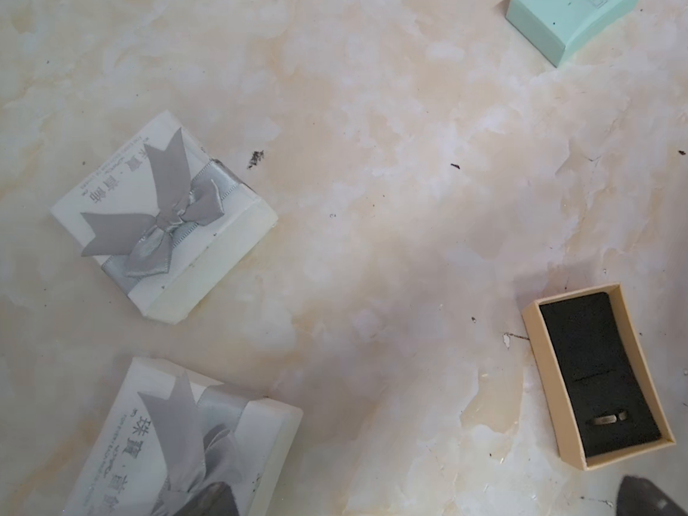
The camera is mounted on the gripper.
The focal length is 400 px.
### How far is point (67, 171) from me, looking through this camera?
27.5 centimeters

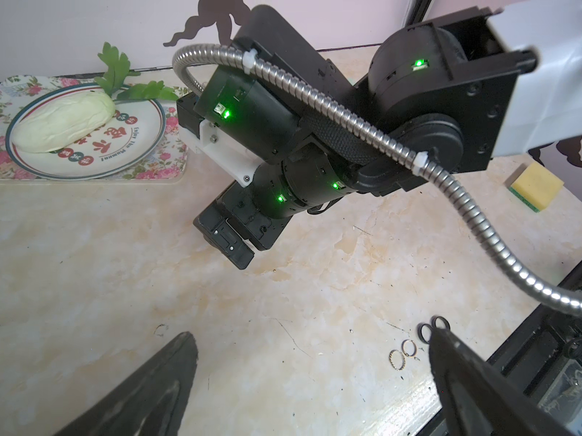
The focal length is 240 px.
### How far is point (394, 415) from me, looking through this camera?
27.6 centimeters

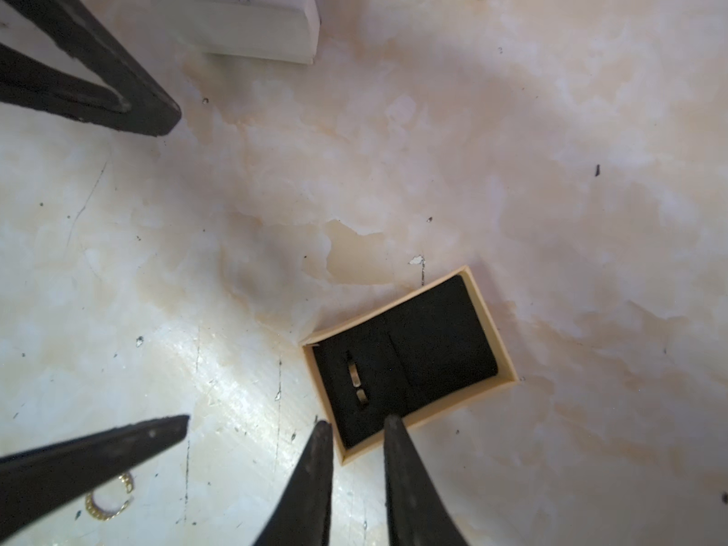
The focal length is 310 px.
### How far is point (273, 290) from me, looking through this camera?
15.6 centimeters

